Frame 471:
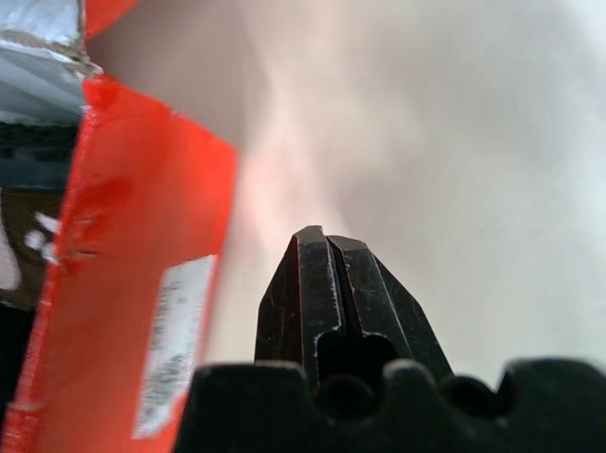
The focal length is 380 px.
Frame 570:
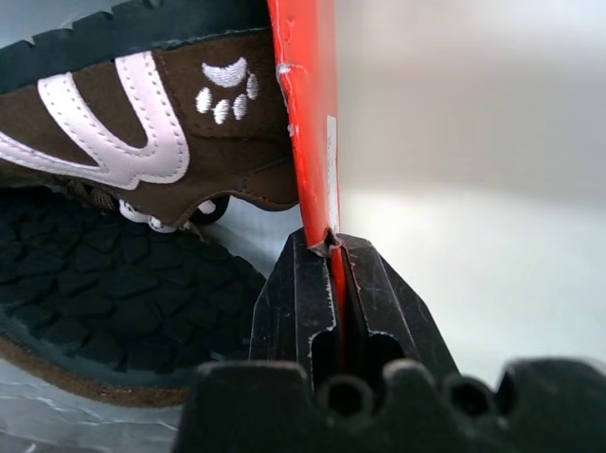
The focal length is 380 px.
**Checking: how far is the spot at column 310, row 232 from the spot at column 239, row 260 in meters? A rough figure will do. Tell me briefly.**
~0.09 m

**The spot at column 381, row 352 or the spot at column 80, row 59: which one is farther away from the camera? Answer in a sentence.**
The more distant is the spot at column 80, row 59.

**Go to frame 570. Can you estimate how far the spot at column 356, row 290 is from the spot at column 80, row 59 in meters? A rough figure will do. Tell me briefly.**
Around 0.10 m.

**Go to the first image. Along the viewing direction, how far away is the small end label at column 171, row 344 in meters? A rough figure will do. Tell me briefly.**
Depth: 0.13 m.

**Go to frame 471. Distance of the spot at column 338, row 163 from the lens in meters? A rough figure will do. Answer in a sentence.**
The spot at column 338, row 163 sits about 0.14 m away.

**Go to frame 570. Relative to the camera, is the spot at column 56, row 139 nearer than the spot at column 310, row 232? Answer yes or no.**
no

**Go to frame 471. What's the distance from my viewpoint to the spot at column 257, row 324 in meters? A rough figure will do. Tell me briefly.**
Close to 0.07 m.

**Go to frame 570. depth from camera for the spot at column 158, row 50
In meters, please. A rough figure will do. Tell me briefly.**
Maybe 0.10 m.

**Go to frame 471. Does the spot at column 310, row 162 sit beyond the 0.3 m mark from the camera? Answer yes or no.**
no

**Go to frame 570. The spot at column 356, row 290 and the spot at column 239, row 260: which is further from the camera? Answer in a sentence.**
It's the spot at column 239, row 260.

